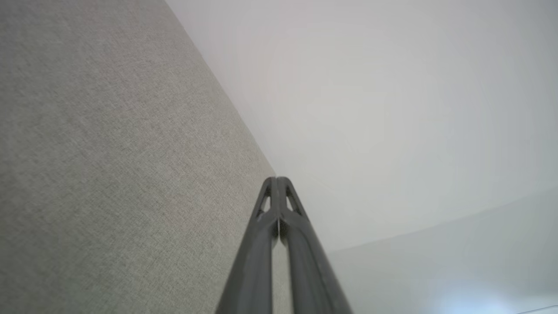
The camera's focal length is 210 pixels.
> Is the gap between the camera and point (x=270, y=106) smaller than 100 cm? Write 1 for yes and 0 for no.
1
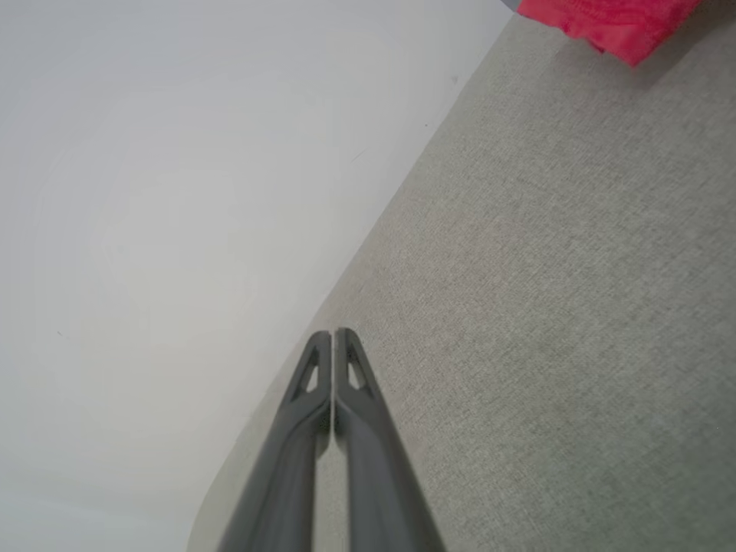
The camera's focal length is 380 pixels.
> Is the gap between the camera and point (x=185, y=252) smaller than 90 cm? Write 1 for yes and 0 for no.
1
